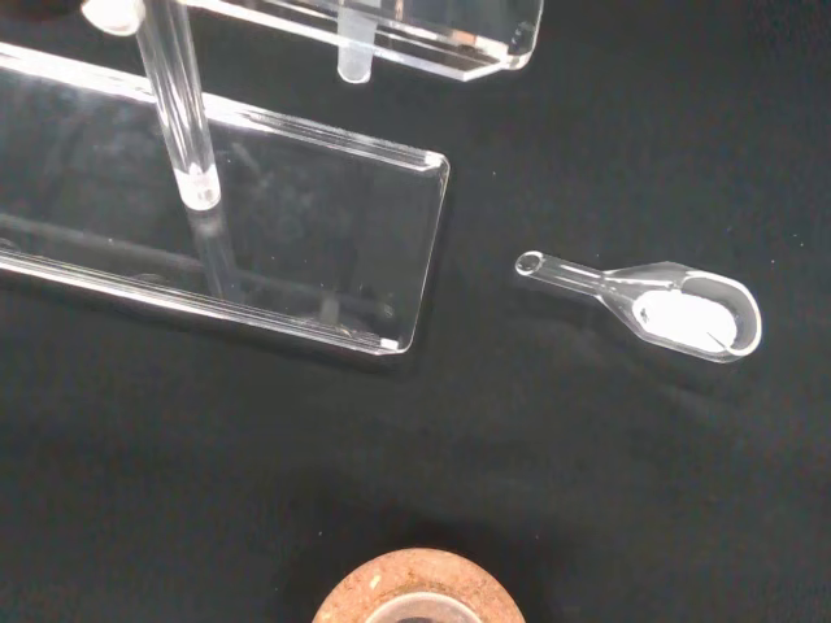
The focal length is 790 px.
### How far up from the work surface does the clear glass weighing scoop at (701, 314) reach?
21 millimeters.

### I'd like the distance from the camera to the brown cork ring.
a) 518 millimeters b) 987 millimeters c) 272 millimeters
c)

